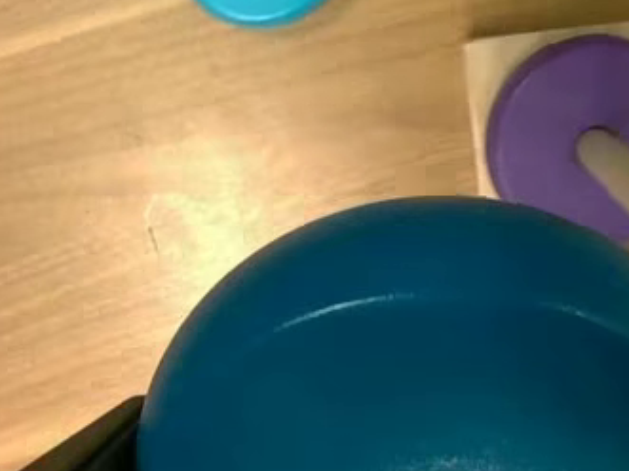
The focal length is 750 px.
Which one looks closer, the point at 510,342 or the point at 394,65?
the point at 510,342

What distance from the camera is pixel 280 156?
30.4cm

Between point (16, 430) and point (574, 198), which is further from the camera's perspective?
point (16, 430)

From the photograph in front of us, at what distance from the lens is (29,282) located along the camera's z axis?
0.334 metres

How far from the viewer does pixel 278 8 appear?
0.269 m

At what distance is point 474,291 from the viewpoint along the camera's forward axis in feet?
0.219

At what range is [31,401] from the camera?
1.153 feet

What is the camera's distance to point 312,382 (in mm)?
72

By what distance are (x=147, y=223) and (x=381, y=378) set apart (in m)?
0.261

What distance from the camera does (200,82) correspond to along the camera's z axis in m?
0.300

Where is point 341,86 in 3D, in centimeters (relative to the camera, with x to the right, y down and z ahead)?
(1.1, -5.9, 29.3)

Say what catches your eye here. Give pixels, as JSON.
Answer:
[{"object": "dark blue ring", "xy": [445, 308]}]

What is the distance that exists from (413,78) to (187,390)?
0.231 meters

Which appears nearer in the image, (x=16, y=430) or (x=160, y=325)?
(x=160, y=325)

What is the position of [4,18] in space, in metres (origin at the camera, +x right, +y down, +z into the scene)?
(-0.118, -0.084, 0.302)

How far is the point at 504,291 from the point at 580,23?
0.785 ft

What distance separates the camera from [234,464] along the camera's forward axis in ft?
0.251
